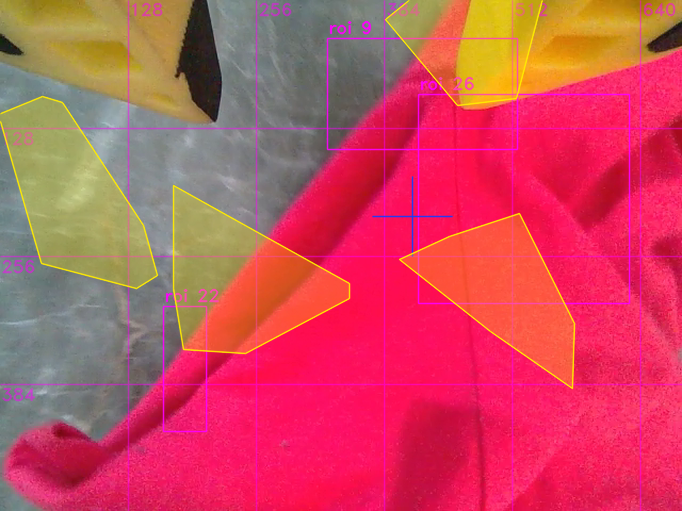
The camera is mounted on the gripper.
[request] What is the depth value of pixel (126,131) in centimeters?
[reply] 15.5 centimetres
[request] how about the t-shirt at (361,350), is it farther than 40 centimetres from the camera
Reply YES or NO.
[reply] NO
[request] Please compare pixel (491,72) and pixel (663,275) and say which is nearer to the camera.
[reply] pixel (491,72)
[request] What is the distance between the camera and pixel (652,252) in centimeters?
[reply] 14.7 centimetres
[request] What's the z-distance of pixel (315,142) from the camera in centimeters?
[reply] 16.2 centimetres
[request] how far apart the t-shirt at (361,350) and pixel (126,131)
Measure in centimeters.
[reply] 11.9 centimetres
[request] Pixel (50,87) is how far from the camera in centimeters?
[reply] 15.1 centimetres
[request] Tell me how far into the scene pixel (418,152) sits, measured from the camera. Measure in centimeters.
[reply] 14.6 centimetres
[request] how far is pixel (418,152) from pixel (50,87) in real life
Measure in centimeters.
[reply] 13.5 centimetres
